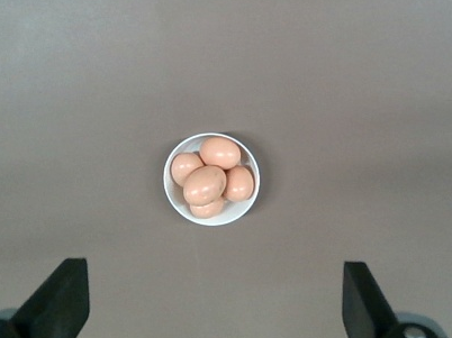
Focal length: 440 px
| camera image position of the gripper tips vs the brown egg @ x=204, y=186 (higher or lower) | Lower. |
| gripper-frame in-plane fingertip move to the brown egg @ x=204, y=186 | Left by 37 mm / down by 67 mm. |
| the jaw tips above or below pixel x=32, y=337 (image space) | Above. |
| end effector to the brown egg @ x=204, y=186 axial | 342 mm. |
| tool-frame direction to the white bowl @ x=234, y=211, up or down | Down. |
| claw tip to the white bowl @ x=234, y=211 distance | 391 mm. |
